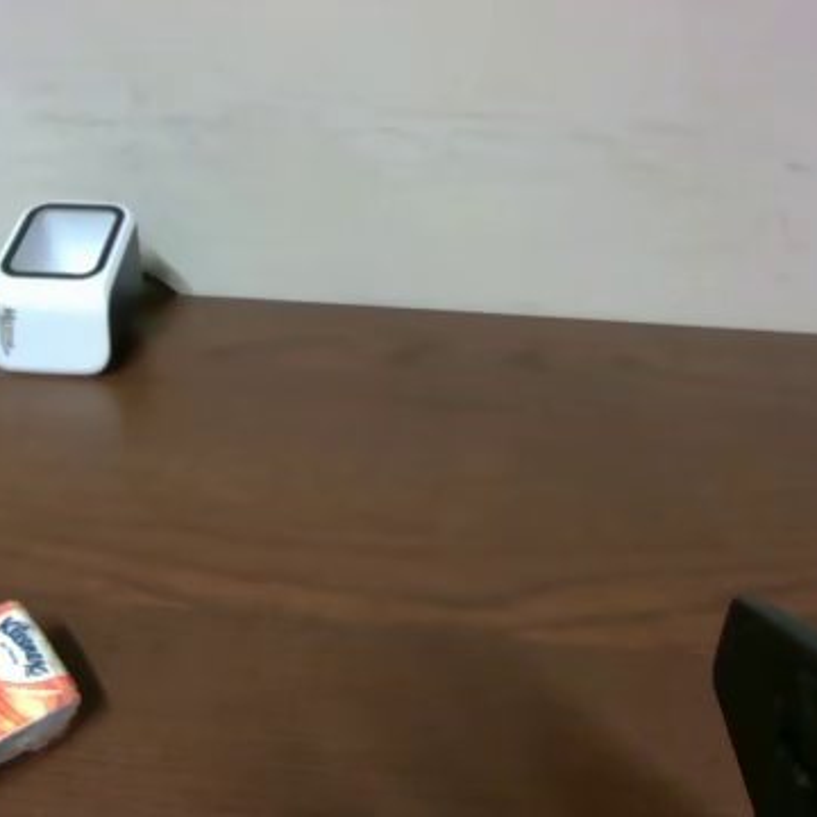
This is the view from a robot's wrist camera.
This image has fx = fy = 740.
Operator: In which direction and by how much should the end effector translate sideways to align with the small white barcode scanner? Tell me briefly.
Robot: 17.7 centimeters left.
Operator: Does the TCP fall short of the small white barcode scanner after 30 centimeters along its heading? (Y/N)
Robot: Y.
